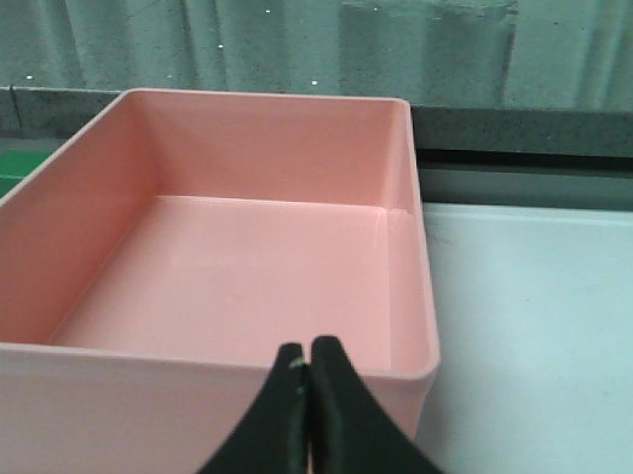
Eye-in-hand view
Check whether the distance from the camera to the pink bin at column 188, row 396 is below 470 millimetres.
Yep
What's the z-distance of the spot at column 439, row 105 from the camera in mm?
503
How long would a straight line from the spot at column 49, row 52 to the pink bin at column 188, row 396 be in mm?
502
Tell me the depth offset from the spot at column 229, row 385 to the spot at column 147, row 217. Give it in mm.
278
